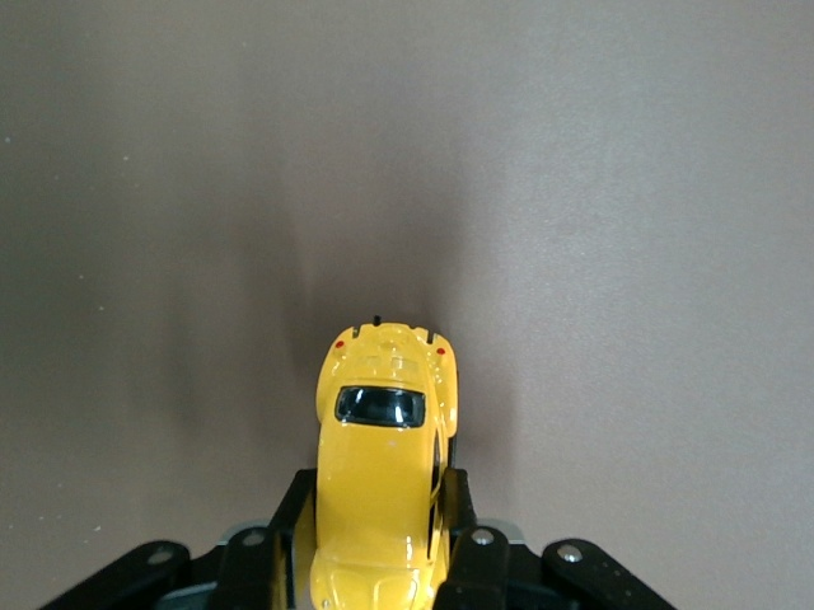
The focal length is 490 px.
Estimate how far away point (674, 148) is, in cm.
16.3
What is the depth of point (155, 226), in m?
0.178
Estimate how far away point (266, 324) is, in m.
0.181
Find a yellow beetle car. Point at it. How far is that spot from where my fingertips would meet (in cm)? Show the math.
Where the fingertips would meet: at (380, 496), depth ≈ 16.4 cm
Yellow beetle car: at (388, 378), depth ≈ 14.7 cm
Ahead = object depth − fingertip depth = 14.7 − 16.4 = -1.7 cm
Right of the fingertips ≈ 0.4 cm
Down from the fingertips ≈ -4.2 cm
Distance = √(ahead² + right² + down²) = √((-1.7)² + 0.4² + (-4.2)²) = 4.5 cm
